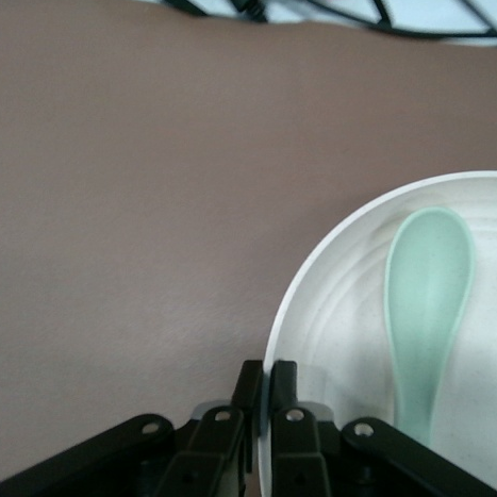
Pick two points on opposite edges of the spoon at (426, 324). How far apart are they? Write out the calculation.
Actual span ~ 3.1 cm
Endpoints: (384, 314), (455, 331)
Span in the image = sqrt((455 - 384)**2 + (331 - 314)**2) = 73 px
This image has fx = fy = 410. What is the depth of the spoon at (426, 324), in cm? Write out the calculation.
Distance = focal length * actual span / span in the image = 410 * 3.1 / 73 = 17.4 cm
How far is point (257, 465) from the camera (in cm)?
17.0
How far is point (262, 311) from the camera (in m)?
0.197
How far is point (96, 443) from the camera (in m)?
0.107
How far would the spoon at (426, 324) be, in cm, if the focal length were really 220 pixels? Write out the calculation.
Distance = focal length * actual span / span in the image = 220 * 3.1 / 73 = 9.3 cm
